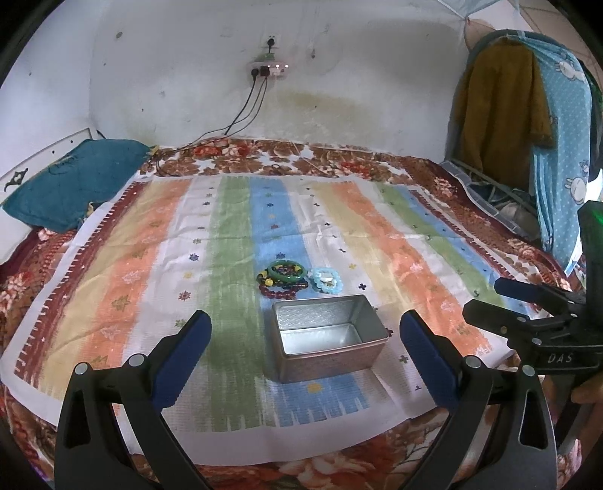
i need the depth for the empty metal tin at (x=328, y=339)
[cm] No need to be exact. Approx. 34 cm.
How far away from the viewer does pixel (x=309, y=115) sit in cm? No need to be exact. Approx. 101 cm.
Quick one: pixel (x=333, y=87) nearer the lens than pixel (x=343, y=400)? No.
Could you work out the distance between pixel (x=350, y=358) and the empty metal tin at (x=328, y=339) in cm? No need to be exact. Approx. 7 cm.
Pixel (x=406, y=190) and pixel (x=426, y=422): which one is nearer to the camera? Pixel (x=426, y=422).
Estimate depth: pixel (x=350, y=358). [cm] No need to be exact. Approx. 27 cm.
